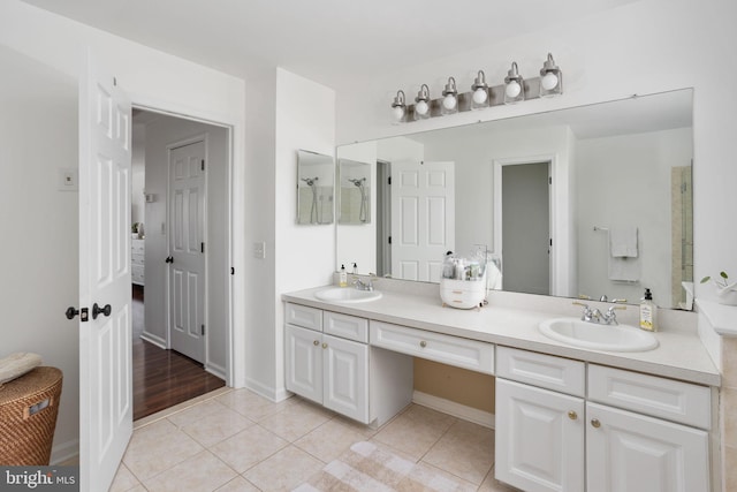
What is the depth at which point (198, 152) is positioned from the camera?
335 cm

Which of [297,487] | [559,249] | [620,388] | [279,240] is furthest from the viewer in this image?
[279,240]

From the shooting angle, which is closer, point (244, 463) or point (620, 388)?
point (620, 388)

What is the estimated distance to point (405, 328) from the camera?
2047mm

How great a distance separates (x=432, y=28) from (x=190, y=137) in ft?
7.73

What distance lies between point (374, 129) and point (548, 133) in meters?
1.21

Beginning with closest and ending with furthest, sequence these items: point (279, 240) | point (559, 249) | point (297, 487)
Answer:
1. point (297, 487)
2. point (559, 249)
3. point (279, 240)

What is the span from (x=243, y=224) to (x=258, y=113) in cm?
83

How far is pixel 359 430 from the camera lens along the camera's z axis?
7.59 ft

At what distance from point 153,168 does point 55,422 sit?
2.79 metres

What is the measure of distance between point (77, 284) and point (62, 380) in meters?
0.51

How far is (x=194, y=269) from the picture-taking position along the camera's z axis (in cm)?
344

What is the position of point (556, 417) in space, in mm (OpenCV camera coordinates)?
(795, 724, 1578)

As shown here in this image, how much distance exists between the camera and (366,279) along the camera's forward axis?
2914mm

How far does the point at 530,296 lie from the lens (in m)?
2.19

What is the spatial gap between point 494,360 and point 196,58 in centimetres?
259

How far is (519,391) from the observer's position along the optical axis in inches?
65.5

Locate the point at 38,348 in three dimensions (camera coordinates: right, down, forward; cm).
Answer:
(-171, 53, 193)

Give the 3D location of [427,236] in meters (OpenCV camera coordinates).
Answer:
(0.42, -0.07, 2.64)

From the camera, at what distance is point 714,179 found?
166 centimetres

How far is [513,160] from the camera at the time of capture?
227cm

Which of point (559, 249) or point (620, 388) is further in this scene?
point (559, 249)
